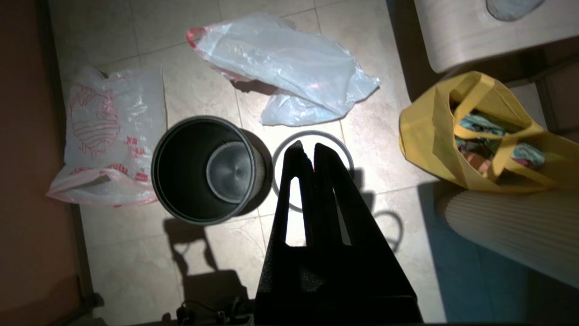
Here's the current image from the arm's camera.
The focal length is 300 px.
Q1. So how far away from us is point (502, 199) in this picture? [cm] Return JSON.
A1. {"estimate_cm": 58.5}

Q2. Where along the depth axis is point (27, 301), counting from the camera? [cm] Return JSON.
A2. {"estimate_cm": 80.8}

Q3. Tell me how far into the scene point (501, 206) sits, measured from the camera. [cm] Return JSON.
A3. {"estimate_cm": 56.9}

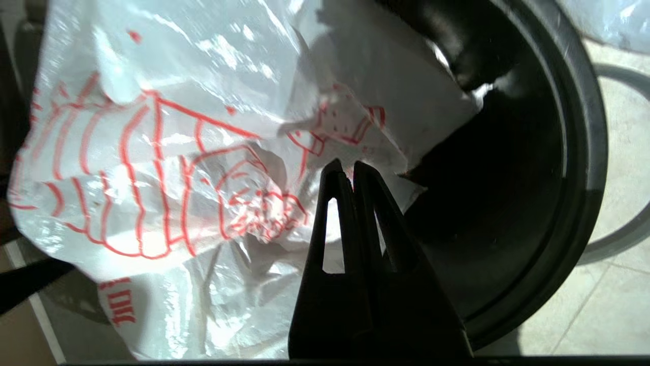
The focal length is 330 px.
Q4. So how far away from us is point (607, 60) in this picture? [cm] Return JSON.
A4. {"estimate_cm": 32.9}

Q5. Where along the depth axis is point (61, 343), counting from the camera? [cm] Return JSON.
A5. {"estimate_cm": 83.1}

Q6. Tell me how far into the scene point (609, 83) sits, measured from the camera. [cm] Return JSON.
A6. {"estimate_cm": 33.8}

